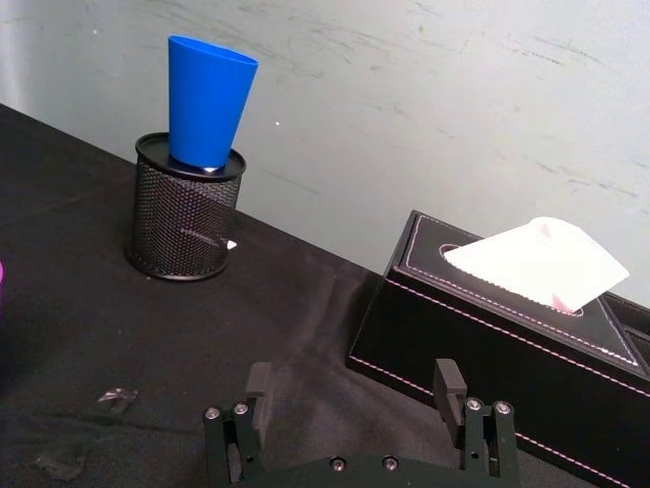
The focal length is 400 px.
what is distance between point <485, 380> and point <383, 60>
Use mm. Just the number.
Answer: 496
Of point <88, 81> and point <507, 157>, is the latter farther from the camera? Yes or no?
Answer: No
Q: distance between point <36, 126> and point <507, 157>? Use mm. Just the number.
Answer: 641
